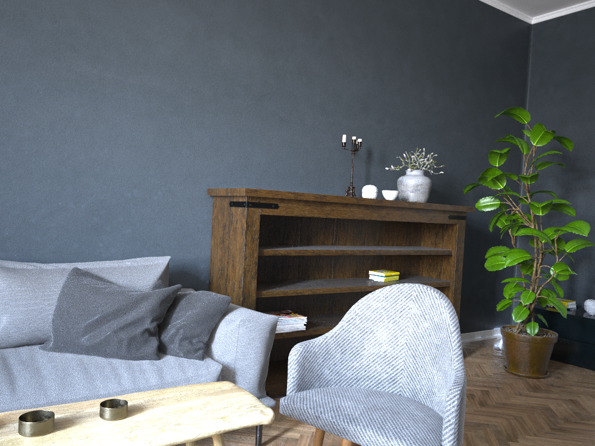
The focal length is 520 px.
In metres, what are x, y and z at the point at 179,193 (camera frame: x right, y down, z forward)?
(-0.67, -0.22, 2.94)

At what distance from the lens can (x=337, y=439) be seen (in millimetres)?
2421

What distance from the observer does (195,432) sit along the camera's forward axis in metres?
1.17

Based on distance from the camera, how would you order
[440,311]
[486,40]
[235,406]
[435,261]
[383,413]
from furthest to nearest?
[486,40], [435,261], [440,311], [383,413], [235,406]

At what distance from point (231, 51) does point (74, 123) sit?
1.02m

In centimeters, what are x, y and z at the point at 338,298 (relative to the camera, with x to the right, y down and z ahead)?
(29, 47, 361)

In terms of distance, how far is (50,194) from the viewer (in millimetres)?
2555

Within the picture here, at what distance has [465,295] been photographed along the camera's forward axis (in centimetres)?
450

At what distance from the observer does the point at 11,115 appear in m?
2.44

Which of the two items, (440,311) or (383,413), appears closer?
(383,413)

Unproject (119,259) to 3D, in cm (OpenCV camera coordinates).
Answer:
(-96, 15, 277)

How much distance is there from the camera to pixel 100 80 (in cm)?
266

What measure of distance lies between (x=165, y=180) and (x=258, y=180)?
2.00ft

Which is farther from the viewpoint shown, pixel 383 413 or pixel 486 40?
pixel 486 40

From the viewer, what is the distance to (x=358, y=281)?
351 cm

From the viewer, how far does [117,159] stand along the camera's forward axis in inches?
108

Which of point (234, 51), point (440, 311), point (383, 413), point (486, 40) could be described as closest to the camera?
point (383, 413)

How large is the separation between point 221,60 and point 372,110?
123cm

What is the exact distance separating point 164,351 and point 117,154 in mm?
1132

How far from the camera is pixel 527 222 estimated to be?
12.1 feet

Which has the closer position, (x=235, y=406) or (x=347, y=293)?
(x=235, y=406)

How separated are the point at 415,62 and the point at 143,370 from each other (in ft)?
10.1

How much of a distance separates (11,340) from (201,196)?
1.26 metres
